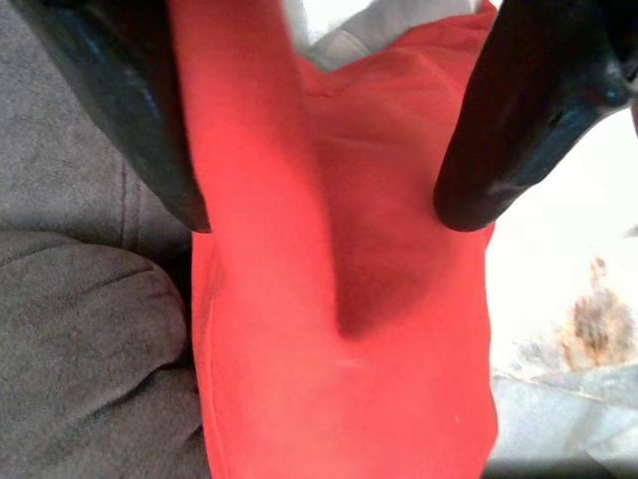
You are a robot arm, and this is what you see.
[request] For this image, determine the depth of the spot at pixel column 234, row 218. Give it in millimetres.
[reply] approx. 62 mm
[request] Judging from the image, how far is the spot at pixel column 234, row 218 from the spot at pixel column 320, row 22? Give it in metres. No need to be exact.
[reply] approx. 0.51 m
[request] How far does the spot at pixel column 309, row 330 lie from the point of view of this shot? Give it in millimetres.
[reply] approx. 73 mm
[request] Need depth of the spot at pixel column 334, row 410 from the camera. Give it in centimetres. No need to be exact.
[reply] approx. 8 cm
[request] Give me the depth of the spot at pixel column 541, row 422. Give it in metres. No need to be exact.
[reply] approx. 0.77 m
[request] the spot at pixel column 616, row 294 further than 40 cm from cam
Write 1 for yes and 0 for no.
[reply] 1
